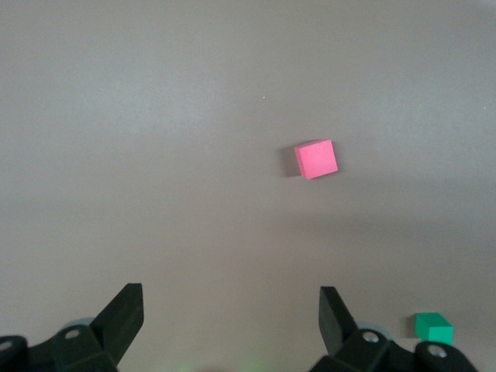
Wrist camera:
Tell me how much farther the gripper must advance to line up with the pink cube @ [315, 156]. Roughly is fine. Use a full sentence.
The approach depth from the fingertips to the pink cube @ [315, 156] is about 0.39 metres.
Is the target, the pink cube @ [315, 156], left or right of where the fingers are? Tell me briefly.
Measured against the claw, the pink cube @ [315, 156] lies right.
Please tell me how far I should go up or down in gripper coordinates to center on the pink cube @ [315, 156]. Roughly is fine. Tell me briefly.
Go 0.09 metres up.
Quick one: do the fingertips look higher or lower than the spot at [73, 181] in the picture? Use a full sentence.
In the picture, the fingertips appear lower than the spot at [73, 181].
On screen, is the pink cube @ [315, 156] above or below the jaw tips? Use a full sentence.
In the 2D image, the pink cube @ [315, 156] is above the jaw tips.
